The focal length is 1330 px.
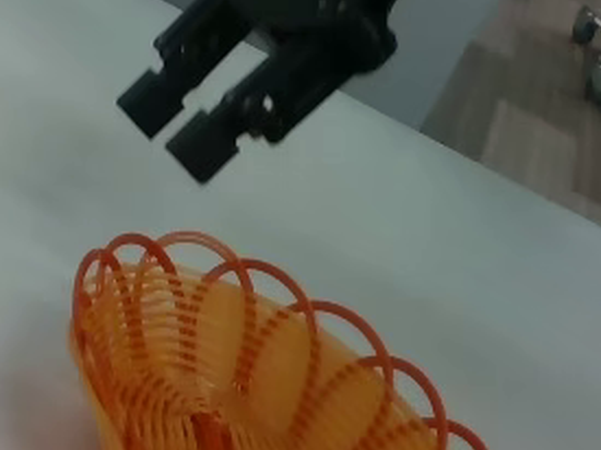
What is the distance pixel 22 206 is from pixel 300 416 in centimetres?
15.1

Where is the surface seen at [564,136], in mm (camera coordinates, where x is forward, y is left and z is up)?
(2980, -572, 194)

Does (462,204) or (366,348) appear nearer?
(366,348)

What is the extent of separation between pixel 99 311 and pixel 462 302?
0.842 ft

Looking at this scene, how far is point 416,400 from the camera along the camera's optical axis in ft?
1.74

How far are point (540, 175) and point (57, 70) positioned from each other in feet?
6.96

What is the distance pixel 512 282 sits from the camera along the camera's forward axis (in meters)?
0.68

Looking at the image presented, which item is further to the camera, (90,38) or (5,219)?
(90,38)

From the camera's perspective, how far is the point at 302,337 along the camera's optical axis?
1.502 ft

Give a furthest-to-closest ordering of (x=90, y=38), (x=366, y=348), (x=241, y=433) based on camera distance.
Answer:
(x=90, y=38), (x=366, y=348), (x=241, y=433)

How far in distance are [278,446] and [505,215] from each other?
336 mm

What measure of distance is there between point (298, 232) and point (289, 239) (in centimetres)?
1.2

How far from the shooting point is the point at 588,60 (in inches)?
142.64

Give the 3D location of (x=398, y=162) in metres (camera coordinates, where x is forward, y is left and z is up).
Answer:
(0.752, -0.055, 0.035)

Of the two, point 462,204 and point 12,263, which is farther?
point 462,204

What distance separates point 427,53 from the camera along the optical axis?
0.92m

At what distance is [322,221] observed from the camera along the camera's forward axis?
640mm

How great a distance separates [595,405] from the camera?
60.3 cm

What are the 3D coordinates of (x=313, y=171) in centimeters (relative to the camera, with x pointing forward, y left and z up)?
(68.8, -0.7, 2.8)

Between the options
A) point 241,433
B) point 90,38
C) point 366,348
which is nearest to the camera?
point 241,433

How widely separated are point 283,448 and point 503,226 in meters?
0.32

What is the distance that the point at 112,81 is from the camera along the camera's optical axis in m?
0.67

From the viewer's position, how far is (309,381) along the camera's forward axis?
45.6cm
